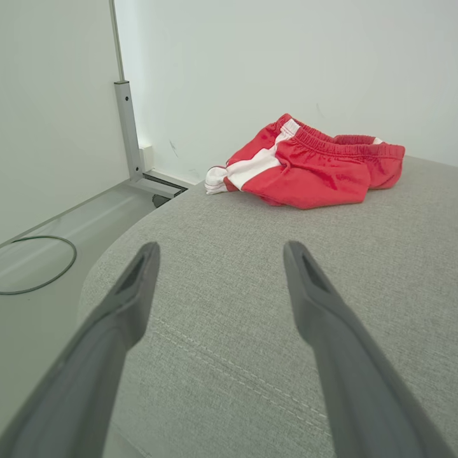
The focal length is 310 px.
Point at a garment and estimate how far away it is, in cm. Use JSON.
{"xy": [306, 169], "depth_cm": 36.9}
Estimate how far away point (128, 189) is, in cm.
112.0
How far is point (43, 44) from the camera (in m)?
0.678
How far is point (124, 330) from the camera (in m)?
0.078
